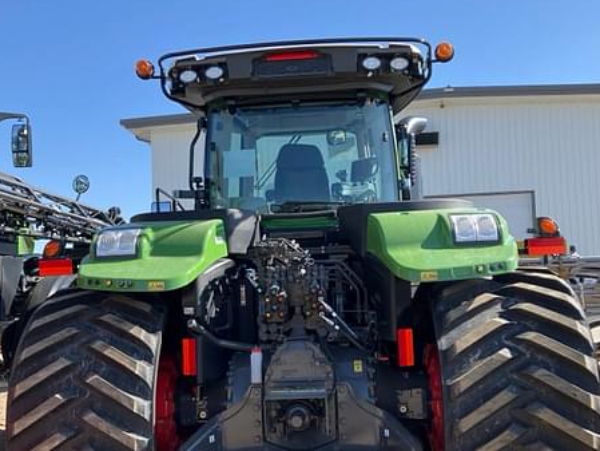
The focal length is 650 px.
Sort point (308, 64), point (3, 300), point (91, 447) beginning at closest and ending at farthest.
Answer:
point (91, 447), point (308, 64), point (3, 300)

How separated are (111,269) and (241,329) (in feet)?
2.77

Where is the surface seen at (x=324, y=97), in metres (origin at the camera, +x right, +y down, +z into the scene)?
(0.16, -0.83, 4.23)

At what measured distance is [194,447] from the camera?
9.57 feet

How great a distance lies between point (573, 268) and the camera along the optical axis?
28.5 feet

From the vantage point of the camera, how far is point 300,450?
9.62 feet

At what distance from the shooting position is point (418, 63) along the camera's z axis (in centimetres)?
407

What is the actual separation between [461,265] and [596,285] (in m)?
6.89

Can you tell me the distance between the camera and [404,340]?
10.1 ft

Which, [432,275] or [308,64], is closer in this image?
[432,275]

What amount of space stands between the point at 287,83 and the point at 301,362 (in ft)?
6.21

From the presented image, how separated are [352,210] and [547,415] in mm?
1418

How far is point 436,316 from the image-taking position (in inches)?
115

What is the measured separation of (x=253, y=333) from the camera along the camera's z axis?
3493 millimetres

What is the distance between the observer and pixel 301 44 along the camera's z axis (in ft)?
13.1

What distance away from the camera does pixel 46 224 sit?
6319 millimetres

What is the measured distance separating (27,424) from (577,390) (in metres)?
2.39

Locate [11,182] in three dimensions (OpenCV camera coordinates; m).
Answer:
(-2.37, -0.35, 5.34)

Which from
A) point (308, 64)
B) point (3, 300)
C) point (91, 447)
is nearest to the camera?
point (91, 447)

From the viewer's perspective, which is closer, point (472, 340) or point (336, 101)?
point (472, 340)

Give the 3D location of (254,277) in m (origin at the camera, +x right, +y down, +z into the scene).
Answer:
(-0.25, 0.29, 3.53)

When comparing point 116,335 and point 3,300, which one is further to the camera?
point 3,300

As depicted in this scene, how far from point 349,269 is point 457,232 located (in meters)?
0.70
